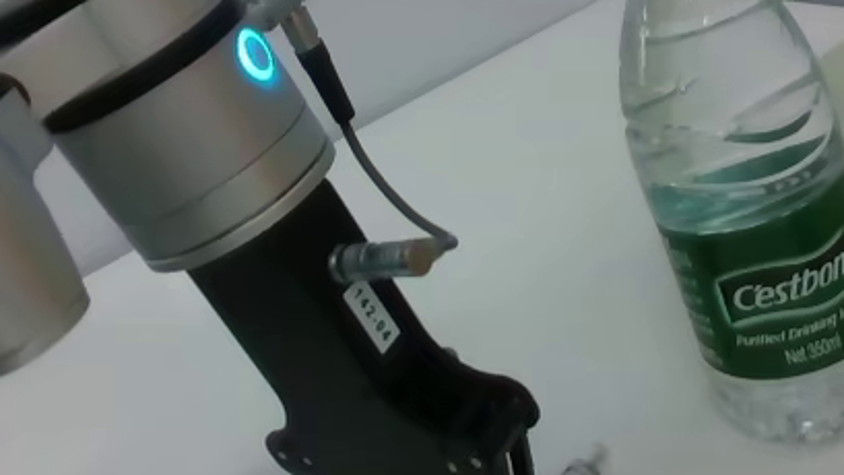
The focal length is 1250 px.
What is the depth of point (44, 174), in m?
0.789
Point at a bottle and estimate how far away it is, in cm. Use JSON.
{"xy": [735, 149], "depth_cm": 34.4}
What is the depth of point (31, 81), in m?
0.268
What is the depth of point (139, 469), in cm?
55.0
